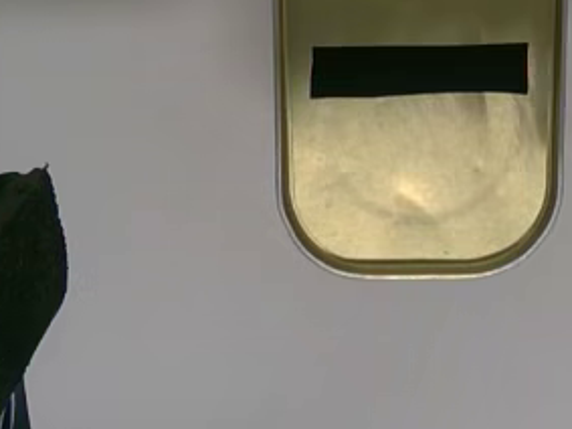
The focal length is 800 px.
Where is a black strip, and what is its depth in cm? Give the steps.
Position in the image: (346, 69)
Edge pixels: (311, 73), (526, 68)
Apparent size = sqrt((526 - 311)^2 + (73 - 68)^2) = 215 px
Real size: about 4.3 cm
Depth = focal length * real size / apparent size = 800 * 4.3 / 215 = 16.0 cm
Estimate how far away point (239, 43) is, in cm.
20.0
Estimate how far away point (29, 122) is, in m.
0.201
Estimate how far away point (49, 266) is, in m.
0.113
